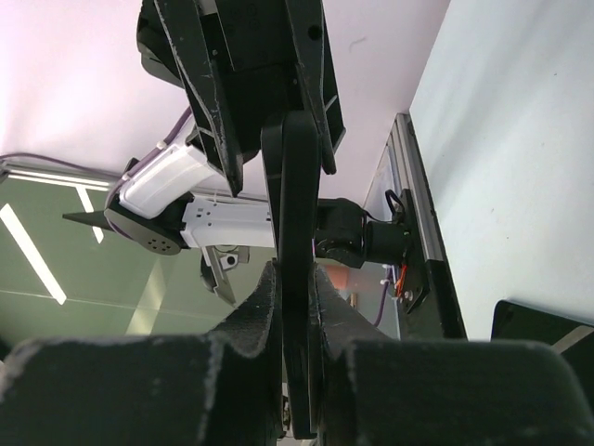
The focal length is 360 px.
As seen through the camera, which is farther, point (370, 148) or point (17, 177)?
point (17, 177)

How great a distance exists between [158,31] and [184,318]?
5.653 feet

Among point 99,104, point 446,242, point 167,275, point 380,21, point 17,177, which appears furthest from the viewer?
point 167,275

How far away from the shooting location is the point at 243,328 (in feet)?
0.263

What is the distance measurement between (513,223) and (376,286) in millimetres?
404

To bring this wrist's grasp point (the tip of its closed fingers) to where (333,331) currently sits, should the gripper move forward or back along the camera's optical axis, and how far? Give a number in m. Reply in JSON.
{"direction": "back", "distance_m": 0.072}

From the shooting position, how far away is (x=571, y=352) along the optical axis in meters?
0.225

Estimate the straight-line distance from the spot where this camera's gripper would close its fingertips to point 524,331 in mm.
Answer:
217

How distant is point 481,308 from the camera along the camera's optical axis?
34.4cm

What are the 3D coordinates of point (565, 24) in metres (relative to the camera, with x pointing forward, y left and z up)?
(0.285, -0.209, 0.159)

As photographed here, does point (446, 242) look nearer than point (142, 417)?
No

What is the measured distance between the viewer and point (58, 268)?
1.601 m

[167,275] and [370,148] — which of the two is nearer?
[370,148]

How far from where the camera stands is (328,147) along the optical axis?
0.588ft

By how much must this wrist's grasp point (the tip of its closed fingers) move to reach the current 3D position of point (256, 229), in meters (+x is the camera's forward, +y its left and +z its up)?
(0.376, 0.063, 0.012)

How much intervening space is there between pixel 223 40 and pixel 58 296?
1.942m

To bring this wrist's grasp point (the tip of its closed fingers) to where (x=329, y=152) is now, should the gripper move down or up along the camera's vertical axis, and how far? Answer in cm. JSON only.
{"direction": "up", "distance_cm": 5.3}

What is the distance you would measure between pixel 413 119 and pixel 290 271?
583 millimetres

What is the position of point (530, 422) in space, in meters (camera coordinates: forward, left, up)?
(0.030, -0.019, -0.016)

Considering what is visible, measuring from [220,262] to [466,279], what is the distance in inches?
30.22

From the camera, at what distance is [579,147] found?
0.251 metres

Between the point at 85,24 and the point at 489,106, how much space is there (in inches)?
27.23

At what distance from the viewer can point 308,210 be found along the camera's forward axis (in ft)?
0.394

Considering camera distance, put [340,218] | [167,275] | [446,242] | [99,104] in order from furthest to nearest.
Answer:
[167,275]
[99,104]
[340,218]
[446,242]

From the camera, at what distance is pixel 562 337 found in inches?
9.20

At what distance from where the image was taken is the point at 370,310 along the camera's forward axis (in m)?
0.711

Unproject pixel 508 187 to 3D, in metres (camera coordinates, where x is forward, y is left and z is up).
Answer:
(0.329, -0.189, 0.035)
